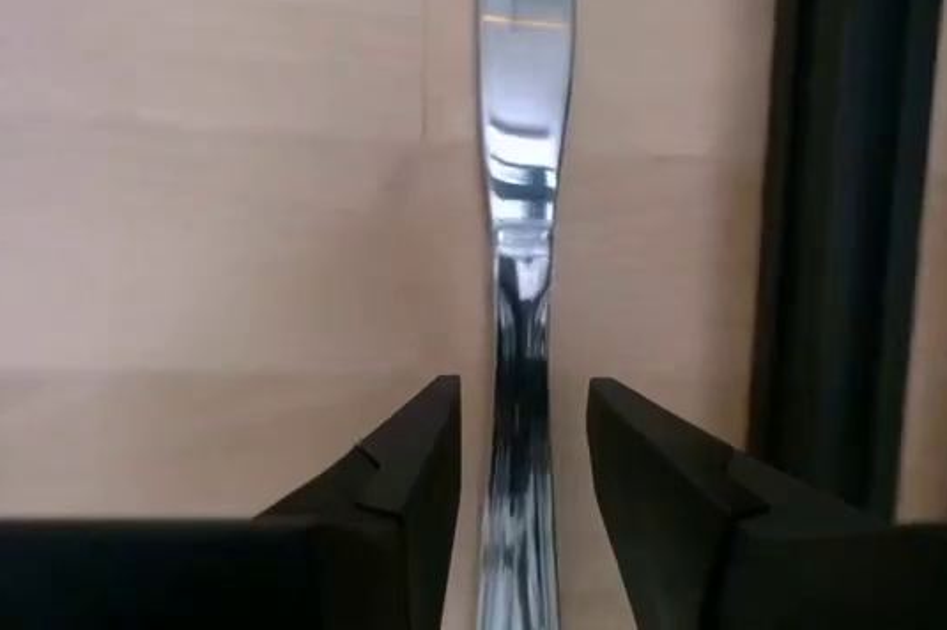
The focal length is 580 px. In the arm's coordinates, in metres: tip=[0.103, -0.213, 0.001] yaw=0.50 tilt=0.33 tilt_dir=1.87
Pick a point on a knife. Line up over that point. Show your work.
Knife: at (521, 259)
Spot straight below the gripper: (519, 396)
Gap right in the picture ≈ 0.000 m
Gap up in the picture ≈ 0.029 m
Picture right, in the arm's axes = (cos(yaw), sin(yaw)) = (cos(0.50), sin(0.50)) = (0.878, 0.479)
Picture up, in the arm's axes = (-sin(yaw), cos(yaw)) = (-0.479, 0.878)
Move = gap right · picture right + gap up · picture up = 0.000 · (0.878, 0.479) + 0.029 · (-0.479, 0.878) = (-0.014, 0.025) m
Target = tip + move = (0.103, -0.213) + (-0.014, 0.025) = (0.089, -0.188) m
Distance to move = √((-0.014)² + 0.025²) = 0.029 m
Lined up before moving (within 0.02 m)? 0.029 ≥ 0.02, so no
